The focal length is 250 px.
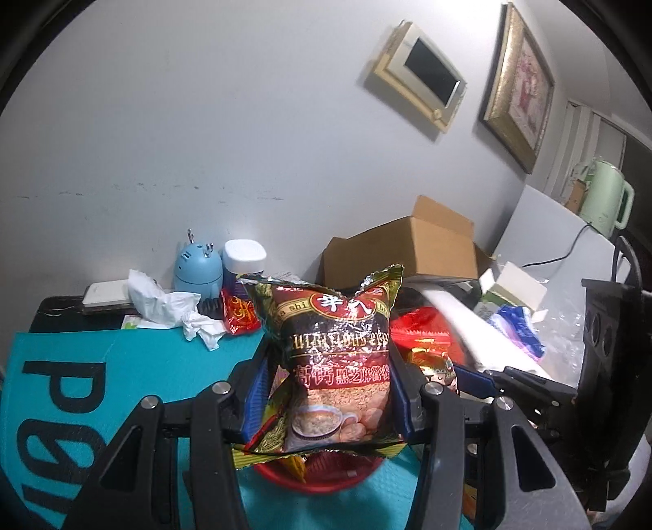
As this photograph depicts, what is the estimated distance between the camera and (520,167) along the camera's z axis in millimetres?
706

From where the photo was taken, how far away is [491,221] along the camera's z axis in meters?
0.802

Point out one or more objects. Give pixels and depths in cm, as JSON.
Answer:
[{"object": "blue round gadget", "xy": [199, 270], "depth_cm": 34.2}, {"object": "white-lidded jar", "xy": [244, 256], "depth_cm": 38.3}]

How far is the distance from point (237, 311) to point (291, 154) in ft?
0.872

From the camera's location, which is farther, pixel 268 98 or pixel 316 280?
pixel 316 280

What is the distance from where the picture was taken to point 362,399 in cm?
7.8

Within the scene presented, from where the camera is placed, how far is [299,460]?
0.638 feet

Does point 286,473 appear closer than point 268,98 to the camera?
Yes

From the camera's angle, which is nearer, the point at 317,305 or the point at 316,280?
the point at 317,305

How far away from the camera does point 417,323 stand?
397mm

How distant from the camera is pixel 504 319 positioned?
39.1 centimetres

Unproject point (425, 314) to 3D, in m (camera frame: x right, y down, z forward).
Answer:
(0.175, 0.067, 0.407)

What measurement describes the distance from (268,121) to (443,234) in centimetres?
34.0

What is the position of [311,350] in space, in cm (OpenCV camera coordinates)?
(-0.4, 2.5, 8.0)

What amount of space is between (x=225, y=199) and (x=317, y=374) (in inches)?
14.44

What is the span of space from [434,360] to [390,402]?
0.286 feet

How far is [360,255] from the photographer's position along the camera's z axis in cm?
42.8

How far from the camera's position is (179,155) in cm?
29.3
